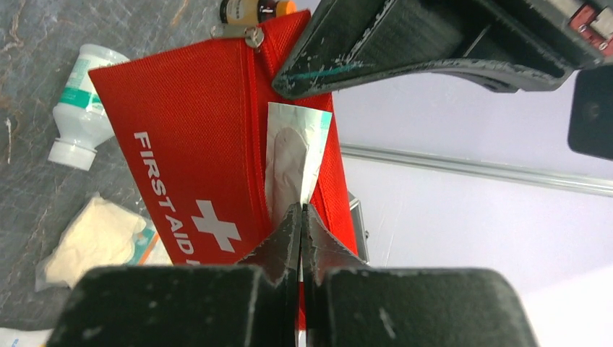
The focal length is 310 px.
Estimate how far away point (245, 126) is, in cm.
15.1
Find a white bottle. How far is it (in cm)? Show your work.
Location: (79, 115)
Endpoints: (74, 167), (98, 46)
Apparent size = √((98 − 74)² + (167 − 46)²) = 123 px
True size ≈ 10.0 cm
Distance from the camera = focal length × true size ÷ apparent size = 310 × 10.0 ÷ 123 = 25.2 cm
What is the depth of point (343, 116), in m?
0.861
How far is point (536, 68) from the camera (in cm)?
12.8
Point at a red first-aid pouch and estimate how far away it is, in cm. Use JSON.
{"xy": [186, 97], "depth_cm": 15.9}
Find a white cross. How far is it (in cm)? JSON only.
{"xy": [224, 230], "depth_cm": 18.2}
